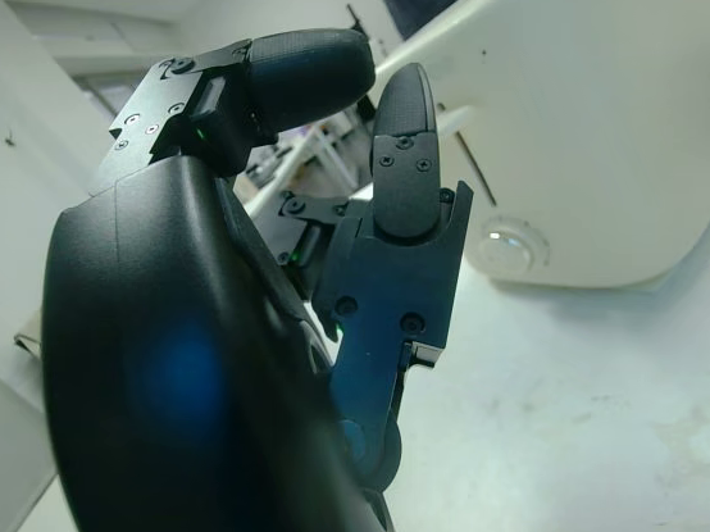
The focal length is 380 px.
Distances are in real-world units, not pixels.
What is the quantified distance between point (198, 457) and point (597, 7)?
19.6 cm

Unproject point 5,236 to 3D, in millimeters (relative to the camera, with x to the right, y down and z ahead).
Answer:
(-2137, -180, 2196)

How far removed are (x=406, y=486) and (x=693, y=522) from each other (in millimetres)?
118

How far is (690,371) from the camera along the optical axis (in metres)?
0.170

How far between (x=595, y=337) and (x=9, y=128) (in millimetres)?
3432

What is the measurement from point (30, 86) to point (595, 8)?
3642 mm

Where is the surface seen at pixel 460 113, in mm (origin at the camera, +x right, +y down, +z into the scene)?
(49, -70, 177)

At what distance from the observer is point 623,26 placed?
154 mm

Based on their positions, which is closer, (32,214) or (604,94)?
(604,94)

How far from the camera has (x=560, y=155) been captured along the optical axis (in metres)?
0.174

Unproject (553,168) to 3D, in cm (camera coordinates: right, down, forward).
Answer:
(9.1, -4.5, 17.9)

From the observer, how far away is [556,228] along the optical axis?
0.651 feet

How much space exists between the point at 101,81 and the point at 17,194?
5.518 feet

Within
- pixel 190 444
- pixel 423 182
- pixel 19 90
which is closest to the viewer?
pixel 190 444

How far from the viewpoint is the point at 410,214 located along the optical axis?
66 millimetres

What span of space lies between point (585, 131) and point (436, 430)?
0.549 ft

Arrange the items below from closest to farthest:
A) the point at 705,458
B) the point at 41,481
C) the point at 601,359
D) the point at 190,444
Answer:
the point at 190,444 → the point at 705,458 → the point at 601,359 → the point at 41,481

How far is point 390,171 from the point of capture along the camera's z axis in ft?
0.223

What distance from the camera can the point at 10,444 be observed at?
192.5 centimetres

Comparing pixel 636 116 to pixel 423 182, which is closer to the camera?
pixel 423 182

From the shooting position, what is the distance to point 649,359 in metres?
0.183

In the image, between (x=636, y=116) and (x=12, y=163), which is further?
(x=12, y=163)

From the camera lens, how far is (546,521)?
6.27 inches
